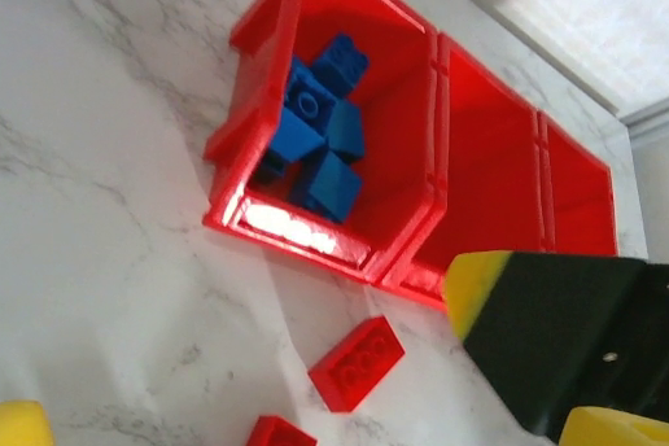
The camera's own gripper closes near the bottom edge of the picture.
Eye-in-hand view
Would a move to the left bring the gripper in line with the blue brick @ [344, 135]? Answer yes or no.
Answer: no
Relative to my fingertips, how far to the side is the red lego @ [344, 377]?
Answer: right: 0.9 inches
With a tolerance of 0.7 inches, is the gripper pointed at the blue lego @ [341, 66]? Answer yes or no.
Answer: no
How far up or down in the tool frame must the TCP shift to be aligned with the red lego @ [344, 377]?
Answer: down: 5.3 inches
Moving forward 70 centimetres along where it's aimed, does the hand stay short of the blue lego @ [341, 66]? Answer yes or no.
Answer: no
